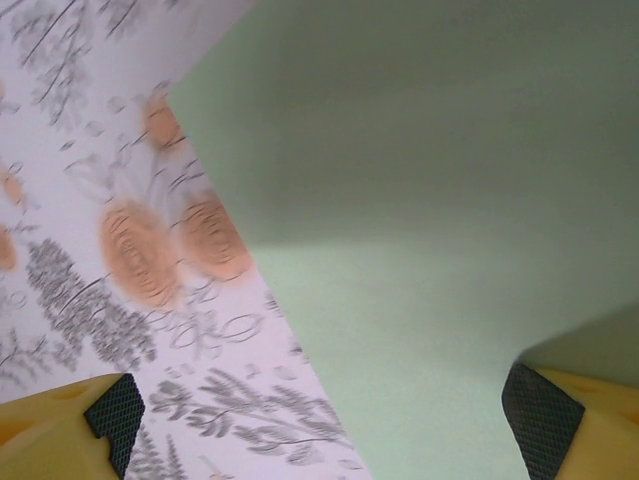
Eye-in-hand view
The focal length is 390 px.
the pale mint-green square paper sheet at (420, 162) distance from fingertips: 6 cm
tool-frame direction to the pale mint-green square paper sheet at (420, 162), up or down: up
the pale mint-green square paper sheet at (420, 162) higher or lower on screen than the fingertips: higher
